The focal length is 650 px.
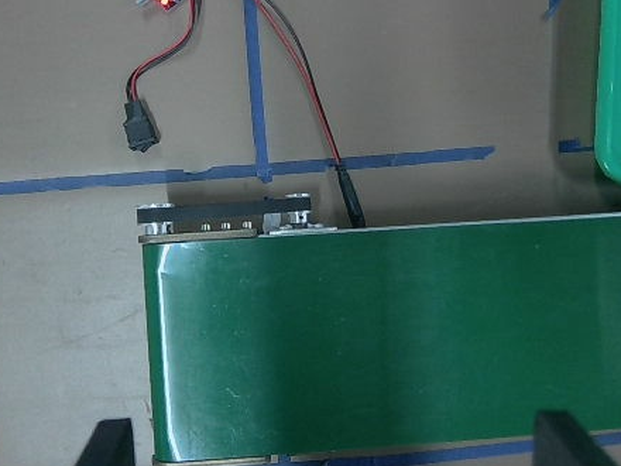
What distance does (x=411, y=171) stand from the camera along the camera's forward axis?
527 mm

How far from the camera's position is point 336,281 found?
17.78 inches

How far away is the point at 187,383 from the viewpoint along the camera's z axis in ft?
1.47

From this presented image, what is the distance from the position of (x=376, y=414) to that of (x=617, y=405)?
170 mm

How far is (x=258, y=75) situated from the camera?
51.2 cm

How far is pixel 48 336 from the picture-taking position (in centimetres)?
51.6

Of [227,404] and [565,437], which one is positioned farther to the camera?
[227,404]

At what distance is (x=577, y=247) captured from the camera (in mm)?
464

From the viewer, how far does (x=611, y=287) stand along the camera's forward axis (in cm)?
46.9

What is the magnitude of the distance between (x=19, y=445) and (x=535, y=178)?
465 millimetres

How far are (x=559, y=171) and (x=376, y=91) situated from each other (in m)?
0.16

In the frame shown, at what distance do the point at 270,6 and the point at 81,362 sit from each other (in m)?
0.32

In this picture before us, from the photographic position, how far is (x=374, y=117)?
1.710ft

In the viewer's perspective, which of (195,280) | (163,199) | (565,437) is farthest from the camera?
(163,199)

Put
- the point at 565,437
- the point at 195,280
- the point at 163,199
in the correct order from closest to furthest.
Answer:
the point at 565,437
the point at 195,280
the point at 163,199

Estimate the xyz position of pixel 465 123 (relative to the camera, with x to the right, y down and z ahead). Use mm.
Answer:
(124, -88, 526)

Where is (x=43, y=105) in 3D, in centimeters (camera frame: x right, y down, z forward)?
(-21.1, -10.1, 50.1)

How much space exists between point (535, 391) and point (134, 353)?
0.988ft

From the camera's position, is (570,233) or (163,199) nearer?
(570,233)

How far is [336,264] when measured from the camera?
1.479ft

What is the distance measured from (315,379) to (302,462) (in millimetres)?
117

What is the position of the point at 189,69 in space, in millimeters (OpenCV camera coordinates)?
(-96, -129, 507)

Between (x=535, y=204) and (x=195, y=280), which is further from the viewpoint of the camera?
(x=535, y=204)
